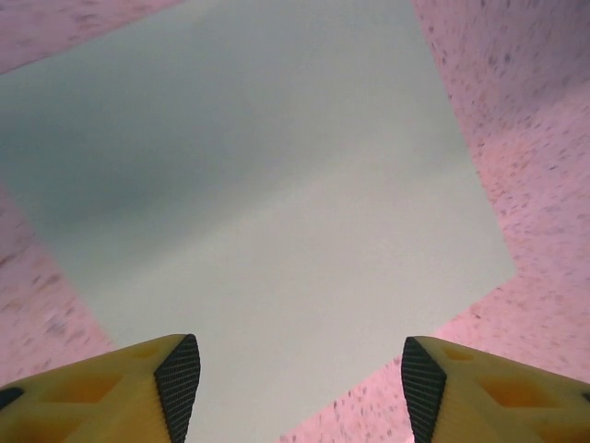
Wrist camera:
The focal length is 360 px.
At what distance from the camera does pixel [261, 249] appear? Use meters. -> 0.166 m
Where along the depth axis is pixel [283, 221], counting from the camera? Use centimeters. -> 16.8 cm
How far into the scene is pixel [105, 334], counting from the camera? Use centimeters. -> 15.2 cm
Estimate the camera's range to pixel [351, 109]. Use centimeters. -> 17.1 cm
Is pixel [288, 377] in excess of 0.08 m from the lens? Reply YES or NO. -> YES
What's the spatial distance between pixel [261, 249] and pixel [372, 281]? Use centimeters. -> 6.0 cm
